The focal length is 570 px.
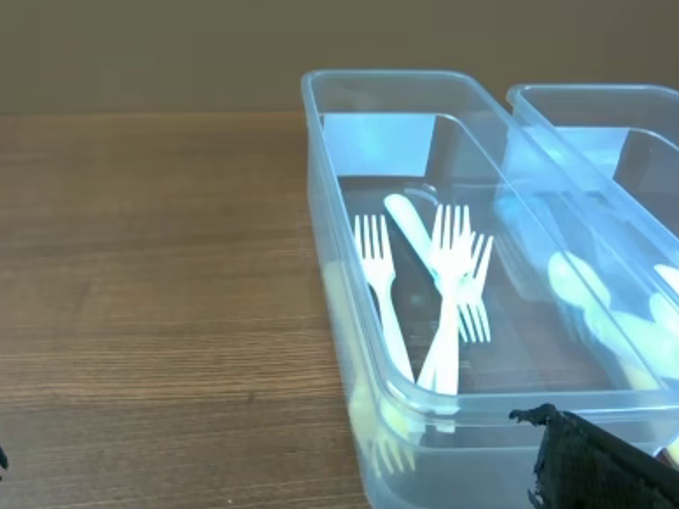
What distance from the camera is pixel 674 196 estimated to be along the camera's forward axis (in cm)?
45.0

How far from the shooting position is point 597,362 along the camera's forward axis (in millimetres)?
350

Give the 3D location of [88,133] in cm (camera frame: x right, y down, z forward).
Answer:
(-24.8, -11.9, 53.2)

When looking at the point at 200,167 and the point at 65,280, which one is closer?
the point at 65,280

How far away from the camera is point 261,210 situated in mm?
449

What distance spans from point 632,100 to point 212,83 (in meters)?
0.38

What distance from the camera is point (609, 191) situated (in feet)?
1.03

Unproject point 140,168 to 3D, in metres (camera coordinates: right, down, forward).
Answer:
(-0.176, -0.076, 0.485)

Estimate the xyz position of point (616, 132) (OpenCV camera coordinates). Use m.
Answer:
(0.213, -0.096, 0.465)

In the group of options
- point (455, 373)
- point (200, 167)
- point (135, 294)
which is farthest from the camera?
point (200, 167)

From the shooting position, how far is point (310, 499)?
262 millimetres

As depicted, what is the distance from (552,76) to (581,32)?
0.167 feet

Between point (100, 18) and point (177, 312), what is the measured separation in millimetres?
339

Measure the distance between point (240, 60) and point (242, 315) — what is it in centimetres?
32.5

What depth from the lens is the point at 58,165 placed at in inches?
18.84

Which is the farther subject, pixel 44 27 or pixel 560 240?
pixel 44 27

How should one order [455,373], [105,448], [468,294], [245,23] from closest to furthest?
[105,448] < [455,373] < [468,294] < [245,23]

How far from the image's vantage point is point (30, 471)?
253mm

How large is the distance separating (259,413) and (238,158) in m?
0.28

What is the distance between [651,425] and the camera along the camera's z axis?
21.0cm

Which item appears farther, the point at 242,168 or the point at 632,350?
the point at 242,168

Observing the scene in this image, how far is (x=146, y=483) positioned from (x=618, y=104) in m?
0.42

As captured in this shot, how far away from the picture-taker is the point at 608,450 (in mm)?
83
